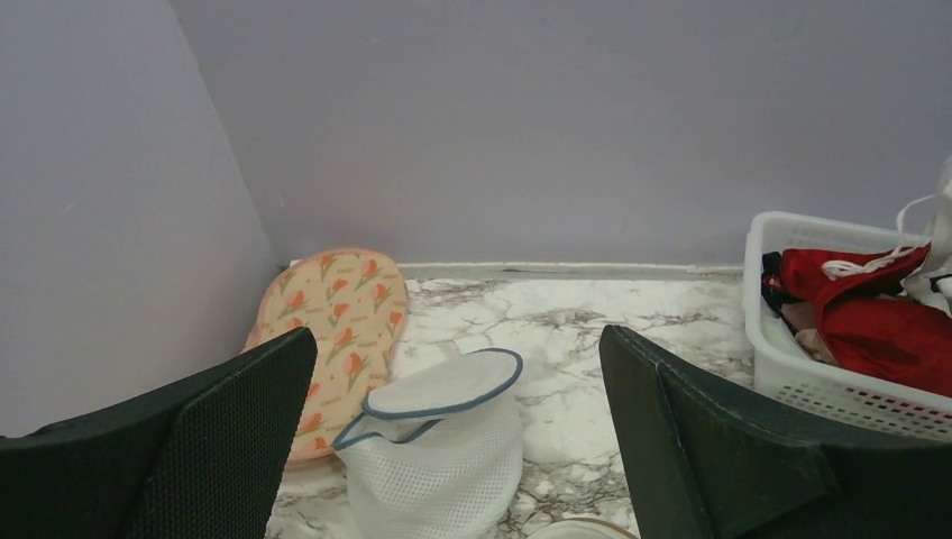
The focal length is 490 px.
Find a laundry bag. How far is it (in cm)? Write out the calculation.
Location: (428, 449)
Endpoints: (333, 443), (521, 443)
Apparent size = 521 - 333 = 188 px
Physical size ≈ 16.8 cm
Depth = focal length * physical size / apparent size = 490 * 16.8 / 188 = 43.8 cm
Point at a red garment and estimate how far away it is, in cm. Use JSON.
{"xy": [887, 336], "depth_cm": 43.3}
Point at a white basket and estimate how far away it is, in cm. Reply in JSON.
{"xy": [858, 399], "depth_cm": 44.5}
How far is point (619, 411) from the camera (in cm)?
13.1
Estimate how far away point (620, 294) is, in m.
0.660
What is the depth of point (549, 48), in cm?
52.6
